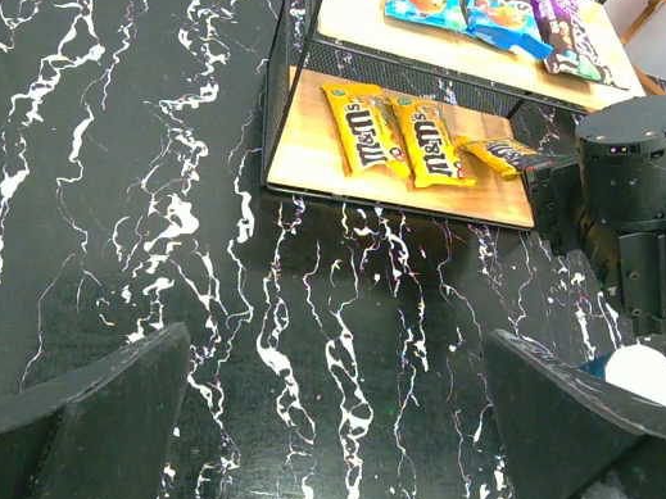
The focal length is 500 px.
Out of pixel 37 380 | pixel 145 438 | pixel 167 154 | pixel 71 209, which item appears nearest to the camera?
pixel 145 438

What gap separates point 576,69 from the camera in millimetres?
370

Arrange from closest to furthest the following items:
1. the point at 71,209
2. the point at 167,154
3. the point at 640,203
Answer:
the point at 640,203
the point at 71,209
the point at 167,154

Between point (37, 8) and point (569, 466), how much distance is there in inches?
22.43

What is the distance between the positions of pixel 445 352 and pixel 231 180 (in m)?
0.242

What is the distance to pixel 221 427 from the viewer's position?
13.47 inches

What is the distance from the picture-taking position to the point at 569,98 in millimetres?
381

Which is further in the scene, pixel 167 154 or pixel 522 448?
pixel 167 154

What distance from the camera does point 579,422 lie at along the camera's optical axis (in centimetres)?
9.2

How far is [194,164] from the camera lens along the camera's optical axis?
0.446m

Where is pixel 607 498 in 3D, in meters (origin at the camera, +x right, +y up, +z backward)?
(0.047, -0.043, -0.082)

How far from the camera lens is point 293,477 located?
339mm

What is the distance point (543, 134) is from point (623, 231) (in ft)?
1.325

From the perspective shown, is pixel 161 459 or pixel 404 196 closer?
pixel 161 459

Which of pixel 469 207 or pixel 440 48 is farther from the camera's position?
pixel 469 207

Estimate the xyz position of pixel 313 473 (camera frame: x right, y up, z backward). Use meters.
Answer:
(-0.014, -0.158, -0.345)

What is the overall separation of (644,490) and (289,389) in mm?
316

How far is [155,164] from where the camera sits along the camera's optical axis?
0.434 metres

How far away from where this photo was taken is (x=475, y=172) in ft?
1.749

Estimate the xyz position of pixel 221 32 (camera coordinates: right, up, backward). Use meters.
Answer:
(-0.118, 0.230, -0.543)

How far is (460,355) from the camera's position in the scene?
430mm

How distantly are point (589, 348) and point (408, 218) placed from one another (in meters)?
0.220

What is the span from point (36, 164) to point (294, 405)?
27.7cm
